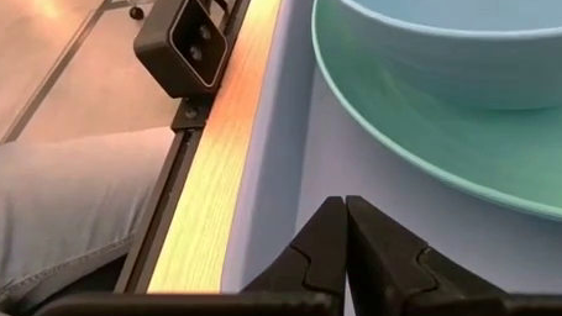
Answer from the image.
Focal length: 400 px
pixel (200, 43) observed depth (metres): 0.241
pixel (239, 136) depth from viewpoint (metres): 0.231
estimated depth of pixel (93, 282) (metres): 0.630
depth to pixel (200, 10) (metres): 0.242
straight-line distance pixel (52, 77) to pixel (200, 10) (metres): 2.127
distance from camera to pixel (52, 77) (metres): 2.039
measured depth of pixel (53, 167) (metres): 0.610
